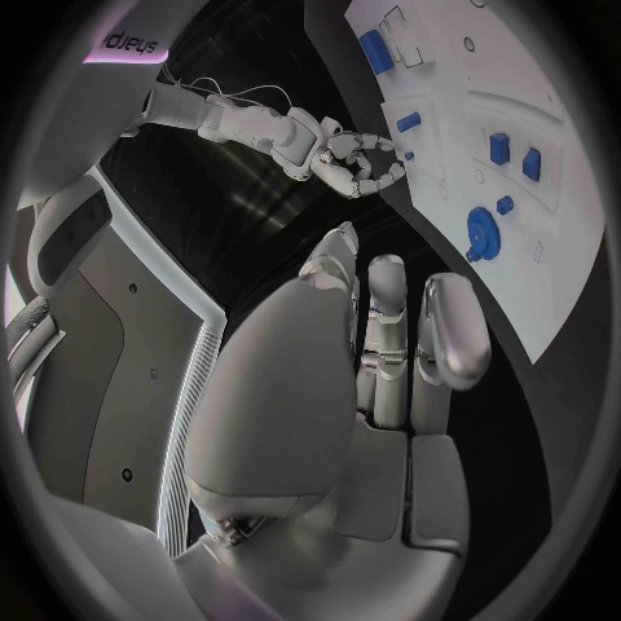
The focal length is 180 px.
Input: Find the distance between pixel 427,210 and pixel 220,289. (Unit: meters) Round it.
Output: 1.47 m
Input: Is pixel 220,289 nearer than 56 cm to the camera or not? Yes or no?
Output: no
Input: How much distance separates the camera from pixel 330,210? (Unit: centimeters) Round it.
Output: 114 cm
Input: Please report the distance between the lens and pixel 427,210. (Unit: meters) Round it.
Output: 0.31 m
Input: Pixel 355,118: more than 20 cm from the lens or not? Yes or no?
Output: yes
